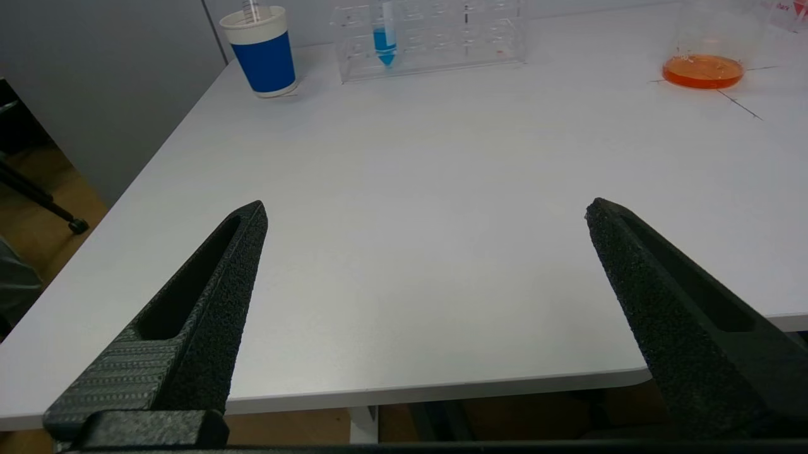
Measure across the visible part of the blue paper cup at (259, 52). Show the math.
Real size ≈ 6.3 cm
Edge pixels: (237, 57), (289, 47)
Size in the image = √((289 - 237)² + (57 - 47)²) = 53 px
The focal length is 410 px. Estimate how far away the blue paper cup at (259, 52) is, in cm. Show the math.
Distance = focal length × real size / size in the image = 410 × 6.3 / 53 = 48.7 cm
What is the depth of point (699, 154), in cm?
33.0
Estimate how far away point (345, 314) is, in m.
0.26
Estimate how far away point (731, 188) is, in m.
0.30
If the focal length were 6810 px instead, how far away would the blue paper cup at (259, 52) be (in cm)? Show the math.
Distance = focal length × real size / size in the image = 6810 × 6.3 / 53 = 809.5 cm
